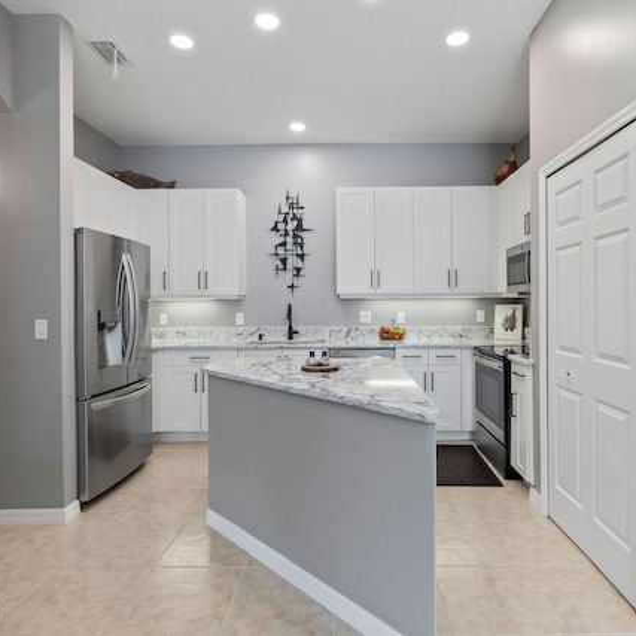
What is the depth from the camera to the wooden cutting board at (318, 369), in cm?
229.7
